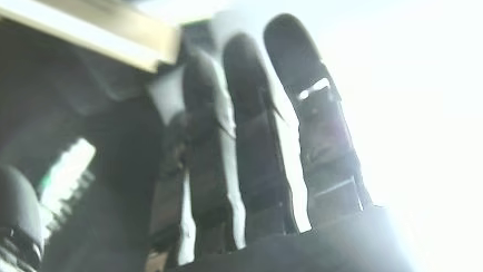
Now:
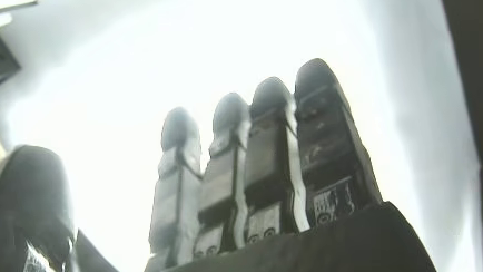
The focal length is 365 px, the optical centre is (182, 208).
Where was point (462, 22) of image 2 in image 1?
out of view
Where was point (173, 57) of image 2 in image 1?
[392, 51]
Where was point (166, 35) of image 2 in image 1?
[391, 25]
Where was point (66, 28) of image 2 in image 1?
[272, 11]
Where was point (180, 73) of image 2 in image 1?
[396, 70]
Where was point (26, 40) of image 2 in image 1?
[226, 22]
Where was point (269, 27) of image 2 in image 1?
out of view
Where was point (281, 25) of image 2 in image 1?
out of view
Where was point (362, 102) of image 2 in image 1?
out of view
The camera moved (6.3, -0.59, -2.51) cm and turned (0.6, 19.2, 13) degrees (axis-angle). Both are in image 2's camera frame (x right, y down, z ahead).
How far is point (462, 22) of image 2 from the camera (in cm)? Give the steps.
In image 1: out of view, so can't triangulate
Estimated depth ≈ 38.9 cm
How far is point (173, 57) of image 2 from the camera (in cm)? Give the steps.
In image 1: (392, 51)
Lens distortion: small
With the camera's turn undone = (392, 51) rotated by (-0.6, -19.2, -13) degrees = (217, 46)
Disparity in x = 217 − 173 = 44 px
Pixels from centre = 217 − 182 = 35 px
Depth = (focal length × move right − pixels from centre × move ahead) / disparity = (365 × 6.3 − 35 × (-2.51)) / 44 = (2299.5 − (-87.85)) / 44 = 2387.35 / 44 = 54.3 cm
